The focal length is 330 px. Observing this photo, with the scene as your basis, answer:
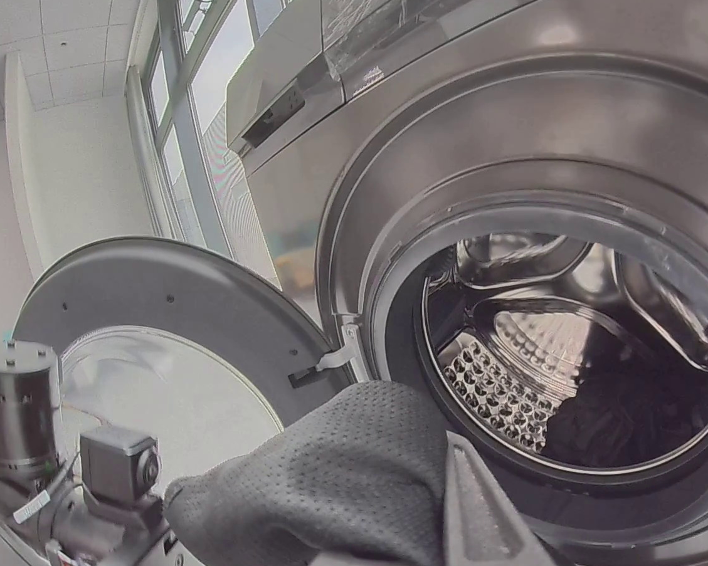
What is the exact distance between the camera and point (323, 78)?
0.710ft

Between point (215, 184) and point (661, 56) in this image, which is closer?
point (661, 56)

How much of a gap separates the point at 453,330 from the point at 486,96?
448 mm

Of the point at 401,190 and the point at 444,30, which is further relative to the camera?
the point at 401,190

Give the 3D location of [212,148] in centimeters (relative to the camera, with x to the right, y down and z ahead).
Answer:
(-104.9, -93.6, 220.7)

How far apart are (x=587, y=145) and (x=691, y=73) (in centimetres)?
5.9

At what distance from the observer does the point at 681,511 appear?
13.2 centimetres

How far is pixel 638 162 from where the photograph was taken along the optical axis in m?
0.105

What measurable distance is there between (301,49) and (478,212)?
0.188 meters

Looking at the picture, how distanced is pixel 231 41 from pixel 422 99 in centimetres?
204.6

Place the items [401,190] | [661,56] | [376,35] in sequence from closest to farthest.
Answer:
1. [661,56]
2. [376,35]
3. [401,190]

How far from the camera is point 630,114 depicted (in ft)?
0.322

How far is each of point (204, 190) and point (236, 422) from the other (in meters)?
2.505

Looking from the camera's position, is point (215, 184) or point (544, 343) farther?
point (215, 184)

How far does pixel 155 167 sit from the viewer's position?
321.3cm

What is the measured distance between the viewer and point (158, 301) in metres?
0.293

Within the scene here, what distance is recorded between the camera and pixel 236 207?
2.159m

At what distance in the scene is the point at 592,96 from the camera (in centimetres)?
10.7

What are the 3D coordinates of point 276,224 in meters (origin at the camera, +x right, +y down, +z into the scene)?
(-0.087, -0.064, 0.360)

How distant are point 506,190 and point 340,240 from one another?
0.159 m

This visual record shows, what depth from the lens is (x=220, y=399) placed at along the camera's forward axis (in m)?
0.315

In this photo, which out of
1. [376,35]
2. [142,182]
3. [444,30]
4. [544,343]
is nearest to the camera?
[444,30]

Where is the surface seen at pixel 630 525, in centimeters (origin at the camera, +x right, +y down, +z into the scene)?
(21.3, 21.1, 17.0)
